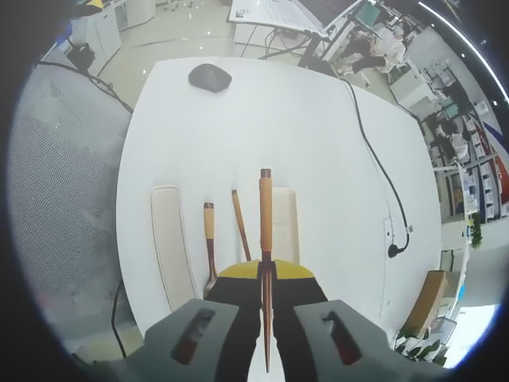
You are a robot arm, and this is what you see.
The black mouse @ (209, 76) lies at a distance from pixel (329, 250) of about 425 mm.
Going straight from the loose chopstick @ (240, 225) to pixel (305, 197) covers 125 mm.
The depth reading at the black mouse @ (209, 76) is 288 mm.
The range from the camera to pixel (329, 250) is 288 mm.
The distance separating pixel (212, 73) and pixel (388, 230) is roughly 563 mm.
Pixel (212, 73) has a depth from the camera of 287 mm.
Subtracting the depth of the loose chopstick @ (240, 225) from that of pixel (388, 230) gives 79 mm.
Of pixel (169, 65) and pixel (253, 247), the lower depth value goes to pixel (253, 247).
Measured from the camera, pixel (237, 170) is 281 mm away.
